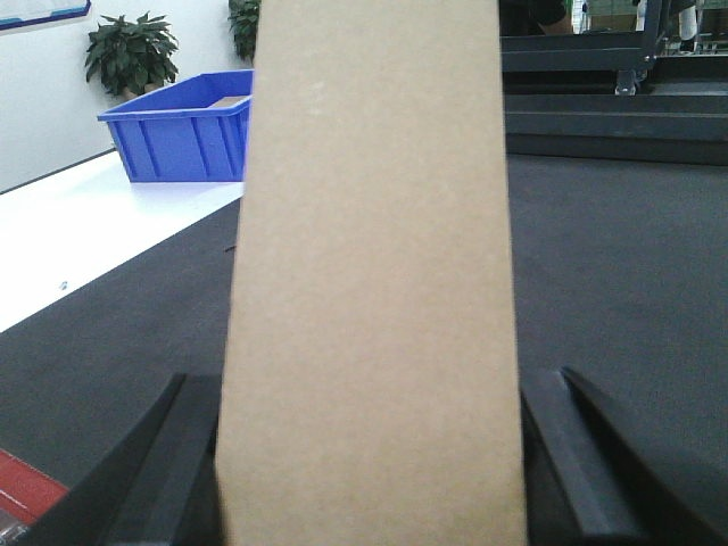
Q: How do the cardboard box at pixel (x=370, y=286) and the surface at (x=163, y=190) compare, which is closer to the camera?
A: The cardboard box at pixel (x=370, y=286).
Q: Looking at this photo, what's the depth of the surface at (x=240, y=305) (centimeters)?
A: 8.8 centimeters.
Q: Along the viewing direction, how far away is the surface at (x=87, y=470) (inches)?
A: 19.1 inches.
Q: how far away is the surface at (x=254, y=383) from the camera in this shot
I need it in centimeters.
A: 8.5 centimeters.
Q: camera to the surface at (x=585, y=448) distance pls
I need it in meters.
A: 0.082 meters.
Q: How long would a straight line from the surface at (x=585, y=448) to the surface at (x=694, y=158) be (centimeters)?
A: 101.5 centimeters.
